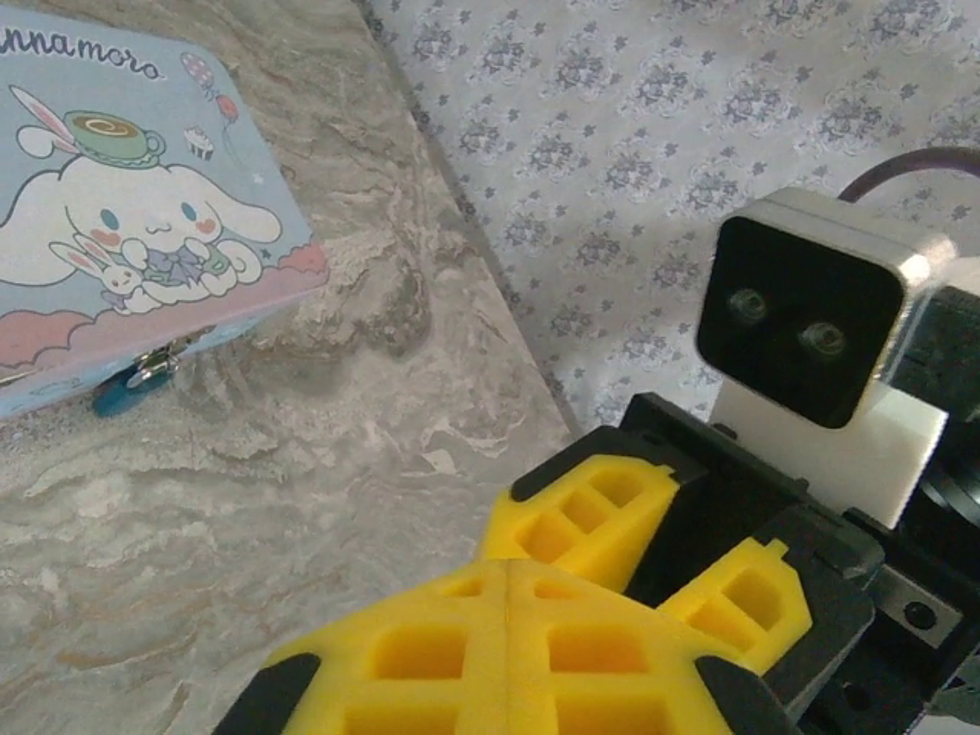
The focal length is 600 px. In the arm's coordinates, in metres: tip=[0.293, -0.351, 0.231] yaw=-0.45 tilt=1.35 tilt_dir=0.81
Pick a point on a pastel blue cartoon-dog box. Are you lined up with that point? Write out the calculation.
Pastel blue cartoon-dog box: at (155, 228)
Going straight down, the gripper lands: left of the image
Offset right in the image ≈ -0.049 m (measured parallel to the ground, though from here the point appears right of the landing spot)
Offset up in the image ≈ 0.155 m
Image right, in the arm's axes = (cos(yaw), sin(yaw)) = (cos(-0.45), sin(-0.45)) = (0.900, -0.435)
Image up, in the arm's axes = (-sin(yaw), cos(yaw)) = (0.435, 0.900)
Move = offset right × image right + offset up × image up = -0.049 × (0.900, -0.435) + 0.155 × (0.435, 0.900) = (0.023, 0.161) m
Target = tip + move = (0.293, -0.351) + (0.023, 0.161) = (0.316, -0.190) m
Distance to move = √(0.023² + 0.161²) = 0.163 m
Lined up (within 0.02 m)? 0.163 ≥ 0.02, so no
